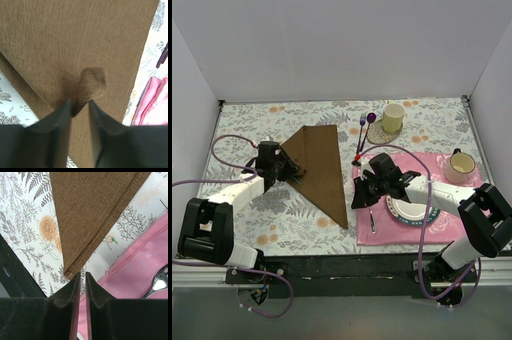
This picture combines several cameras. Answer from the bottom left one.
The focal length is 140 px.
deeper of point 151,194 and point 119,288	point 119,288
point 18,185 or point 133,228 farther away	point 18,185
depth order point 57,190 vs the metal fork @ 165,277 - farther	point 57,190
